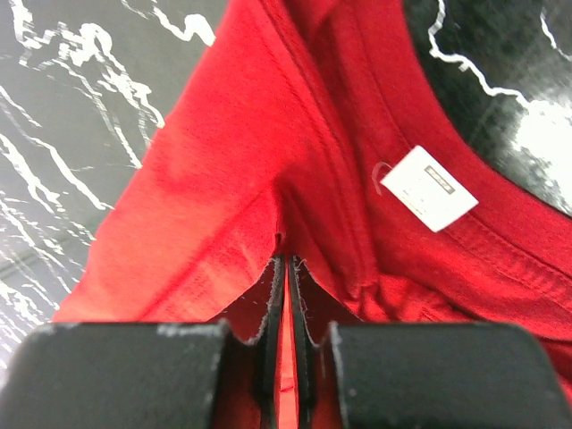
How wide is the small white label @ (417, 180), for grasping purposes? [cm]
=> 1.8 centimeters
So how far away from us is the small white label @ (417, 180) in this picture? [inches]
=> 4.7 inches
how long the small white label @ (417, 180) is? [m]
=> 0.027 meters
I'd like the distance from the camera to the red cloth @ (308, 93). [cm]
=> 12.2 centimeters
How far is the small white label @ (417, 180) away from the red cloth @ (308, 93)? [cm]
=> 4.8 centimeters
